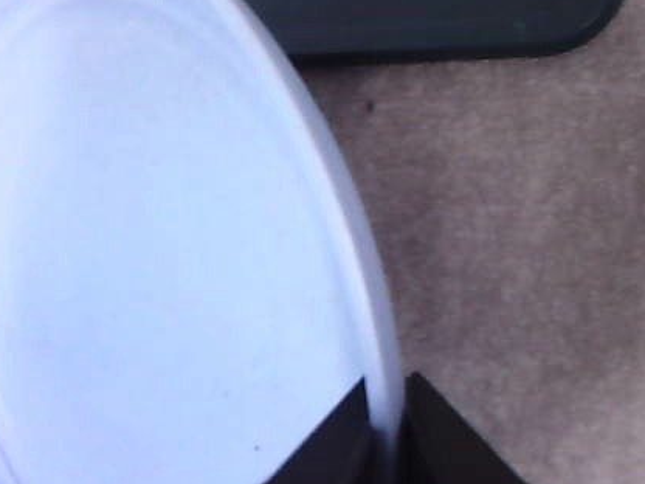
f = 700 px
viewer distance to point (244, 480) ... 16 cm
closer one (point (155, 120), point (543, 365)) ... point (155, 120)
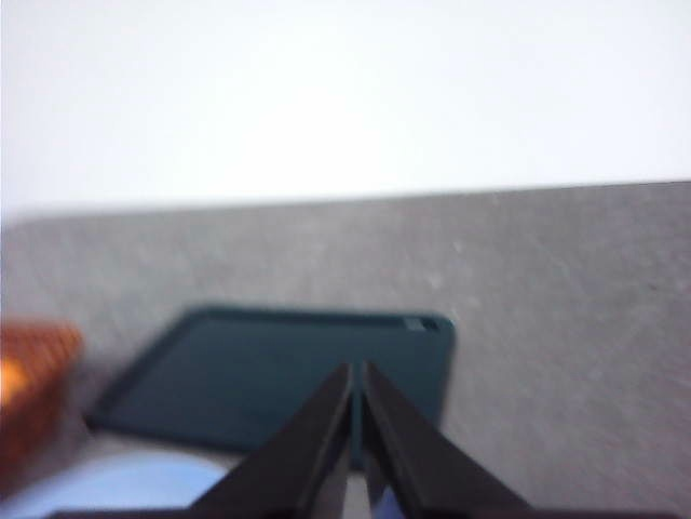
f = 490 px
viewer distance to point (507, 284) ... 46 cm
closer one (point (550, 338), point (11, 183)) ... point (550, 338)
